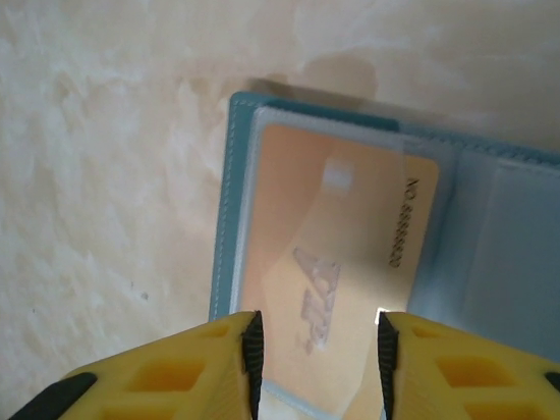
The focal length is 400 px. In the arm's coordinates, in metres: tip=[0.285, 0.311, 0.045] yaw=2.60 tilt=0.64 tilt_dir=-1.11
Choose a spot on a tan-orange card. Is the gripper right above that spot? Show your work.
Tan-orange card: pixel (330, 235)
Where the gripper would land: (366, 295)
Offset right in the image ≈ -0.012 m
Offset up in the image ≈ 0.016 m
Image right, in the arm's axes = (cos(yaw), sin(yaw)) = (cos(2.60), sin(2.60)) = (-0.857, 0.516)
Image up, in the arm's axes = (-sin(yaw), cos(yaw)) = (-0.516, -0.857)
Move = offset right × image right + offset up × image up = -0.012 × (-0.857, 0.516) + 0.016 × (-0.516, -0.857) = (0.002, -0.020) m
Goal = tip + move = (0.285, 0.311) + (0.002, -0.020) = (0.287, 0.291) m
Length of the move = √(0.002² + (-0.020)²) = 0.02010 m
Lined up (within 0.02 m)? 0.02010 ≥ 0.02, so no
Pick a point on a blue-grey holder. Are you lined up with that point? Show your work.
Blue-grey holder: pixel (543, 268)
Where the gripper would land: (366, 295)
Offset right in the image ≈ 0.043 m
Offset up in the image ≈ 0.015 m
Image right, in the arm's axes = (cos(yaw), sin(yaw)) = (cos(2.60), sin(2.60)) = (-0.857, 0.516)
Image up, in the arm's axes = (-sin(yaw), cos(yaw)) = (-0.516, -0.857)
Move = offset right × image right + offset up × image up = 0.043 × (-0.857, 0.516) + 0.015 × (-0.516, -0.857) = (-0.045, 0.009) m
Goal = tip + move = (0.285, 0.311) + (-0.045, 0.009) = (0.240, 0.320) m
Length of the move = √((-0.045)² + 0.009²) = 0.046 m
Lined up (within 0.02 m)? 0.046 ≥ 0.02, so no
